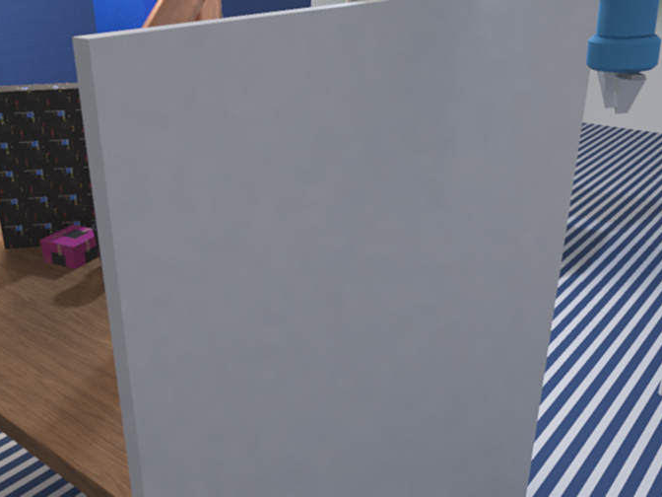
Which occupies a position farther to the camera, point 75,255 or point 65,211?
point 65,211

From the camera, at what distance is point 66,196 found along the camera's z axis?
1.306m

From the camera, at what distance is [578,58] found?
1.331m

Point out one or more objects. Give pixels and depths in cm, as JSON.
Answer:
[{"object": "box", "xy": [36, 160], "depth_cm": 126.8}]

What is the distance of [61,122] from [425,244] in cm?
69.9

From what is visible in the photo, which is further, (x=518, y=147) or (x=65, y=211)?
(x=65, y=211)

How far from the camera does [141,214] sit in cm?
57.8

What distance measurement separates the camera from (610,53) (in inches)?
32.97

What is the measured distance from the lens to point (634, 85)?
0.844 metres

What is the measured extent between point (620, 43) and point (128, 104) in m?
0.576

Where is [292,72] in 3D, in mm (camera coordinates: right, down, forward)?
(-38, -171, 688)

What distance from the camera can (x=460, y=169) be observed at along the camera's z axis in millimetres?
1045

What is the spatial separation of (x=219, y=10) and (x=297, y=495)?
2.293ft

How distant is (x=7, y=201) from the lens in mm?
1285

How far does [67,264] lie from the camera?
4.082 feet

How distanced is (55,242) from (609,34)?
3.071 ft

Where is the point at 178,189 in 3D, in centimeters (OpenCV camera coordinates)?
(-13.1, -5.0, 60.5)
